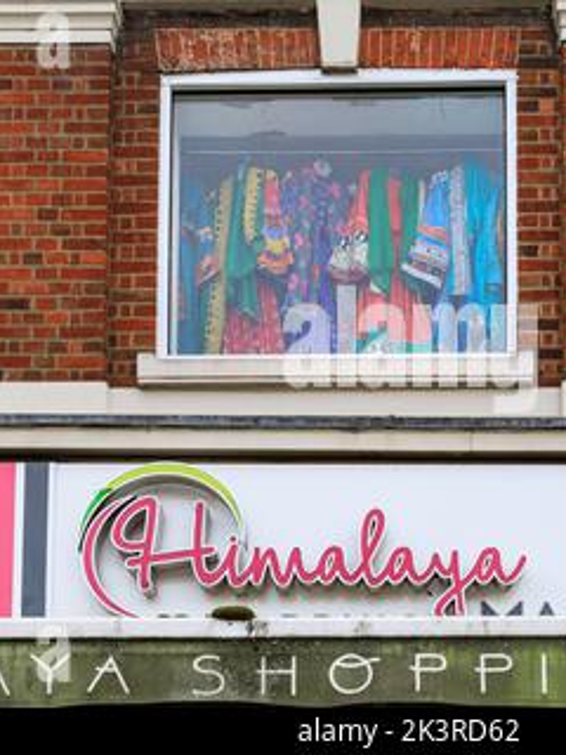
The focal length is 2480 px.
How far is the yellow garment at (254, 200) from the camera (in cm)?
1280.5
